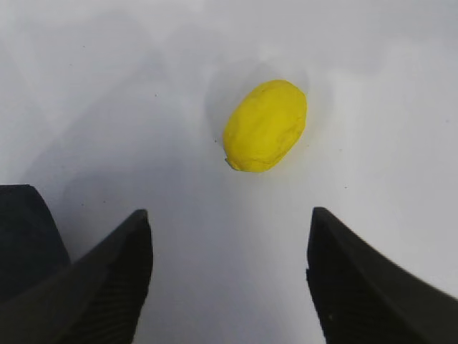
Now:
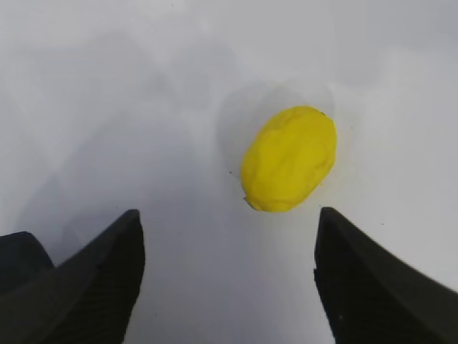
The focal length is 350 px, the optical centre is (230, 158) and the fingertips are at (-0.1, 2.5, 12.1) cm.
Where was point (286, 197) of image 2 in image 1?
[260, 156]
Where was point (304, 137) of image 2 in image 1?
[278, 105]
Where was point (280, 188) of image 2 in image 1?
[256, 148]
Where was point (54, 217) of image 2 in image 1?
[55, 176]
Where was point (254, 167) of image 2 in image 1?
[234, 130]
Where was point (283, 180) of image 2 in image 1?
[259, 140]
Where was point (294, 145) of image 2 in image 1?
[269, 111]
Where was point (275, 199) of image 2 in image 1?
[251, 158]
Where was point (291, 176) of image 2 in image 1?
[266, 137]
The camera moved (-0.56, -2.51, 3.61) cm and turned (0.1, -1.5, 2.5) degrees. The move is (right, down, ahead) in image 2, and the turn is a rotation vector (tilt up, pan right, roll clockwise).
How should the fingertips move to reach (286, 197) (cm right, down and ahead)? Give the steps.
Same point in image 1: (260, 156)
Lens distortion: small
Without the rotation = (260, 156) rotated by (-0.1, 1.5, -2.5) degrees = (269, 155)
Shift in y = 155 - 197 = -42 px
Pixels from centre = 155 - 158 = -3 px
Depth = (focal length * move down - pixels from centre * move ahead) / shift = (350 * (-2.51) - (-3) * 3.61) / (-42) = (-878.5 - (-10.83)) / (-42) = -867.67 / (-42) = 20.7 cm
Right of the camera = (x - centre x) * depth / focal length = (286 - 230) * 20.7 / 350 = 3.3 cm
Down from the camera = (y - centre y) * depth / focal length = (197 - 158) * 20.7 / 350 = 2.3 cm
Offset = (right, down, depth) - fingertips = (3.3, 2.3, 20.7) - (-0.1, 2.5, 12.1) = (3.4, -0.2, 8.6) cm
If I closed now, would that point be between the fingertips? no
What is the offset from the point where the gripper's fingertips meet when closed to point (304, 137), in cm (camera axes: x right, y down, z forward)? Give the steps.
Same point in image 1: (278, 105)
Lens distortion: small
Without the rotation = (278, 105) rotated by (-0.1, 1.5, -2.5) degrees = (285, 103)
Shift in y = 103 - 137 = -34 px
Pixels from centre = 103 - 158 = -55 px
Depth = (focal length * move down - pixels from centre * move ahead) / shift = (350 * (-2.51) - (-55) * 3.61) / (-34) = (-878.5 - (-198.55)) / (-34) = -679.95 / (-34) = 20.0 cm
Right of the camera = (x - centre x) * depth / focal length = (304 - 230) * 20.0 / 350 = 4.2 cm
Down from the camera = (y - centre y) * depth / focal length = (137 - 158) * 20.0 / 350 = -1.2 cm
Offset = (right, down, depth) - fingertips = (4.2, -1.2, 20.0) - (-0.1, 2.5, 12.1) = (4.3, -3.7, 7.9) cm
If I closed now, would that point be between the fingertips? no
